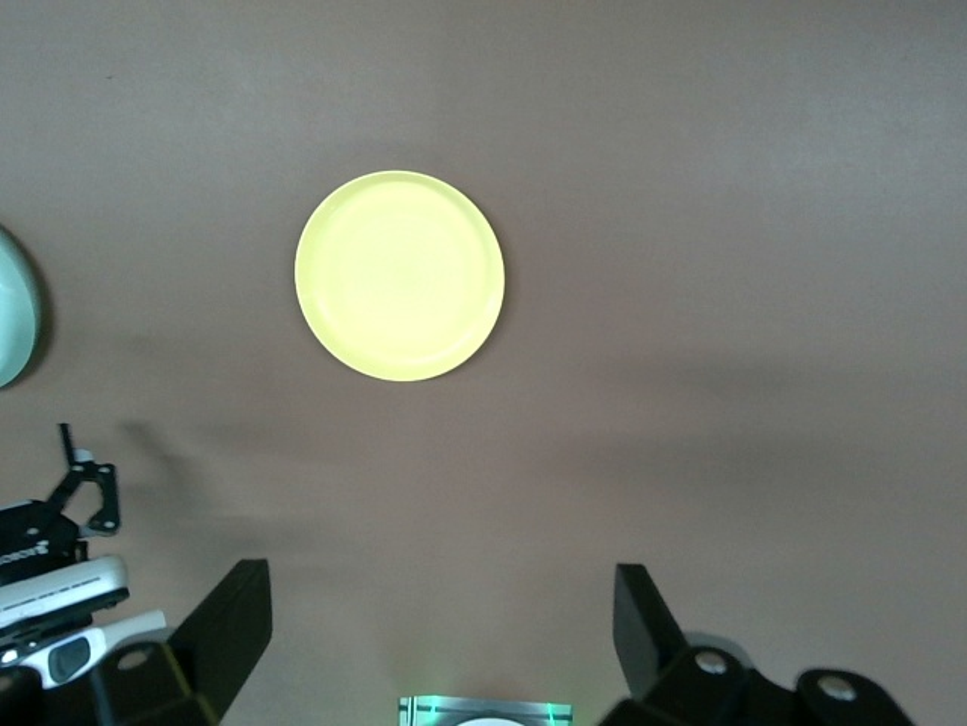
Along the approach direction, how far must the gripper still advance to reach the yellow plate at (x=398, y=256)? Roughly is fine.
around 379 millimeters
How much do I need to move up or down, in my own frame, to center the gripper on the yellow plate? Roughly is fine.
115 millimeters up
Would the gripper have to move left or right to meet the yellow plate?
left
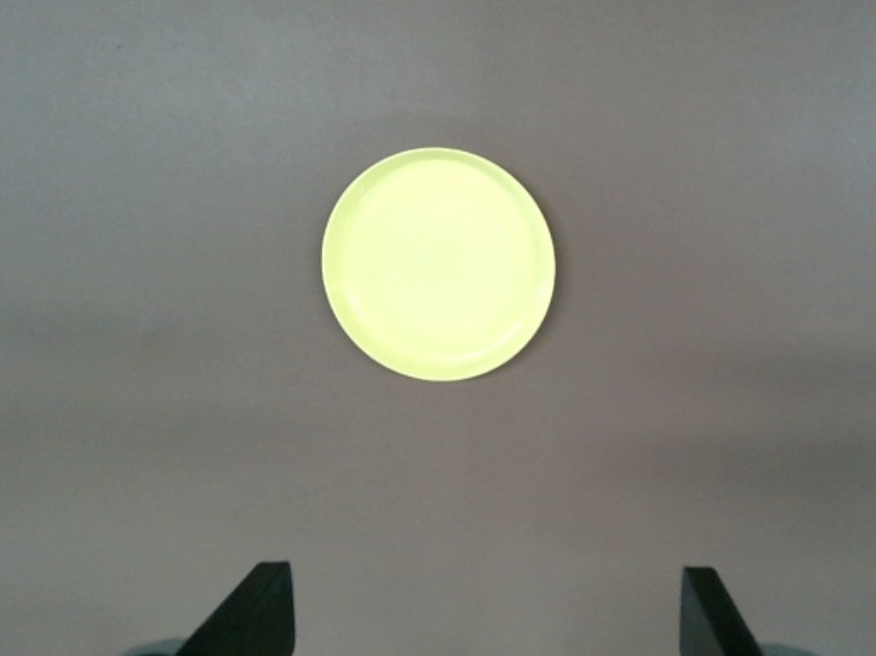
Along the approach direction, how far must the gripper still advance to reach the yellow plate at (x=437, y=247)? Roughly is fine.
around 384 millimeters
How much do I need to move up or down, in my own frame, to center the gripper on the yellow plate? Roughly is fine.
93 millimeters up
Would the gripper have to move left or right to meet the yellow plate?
left
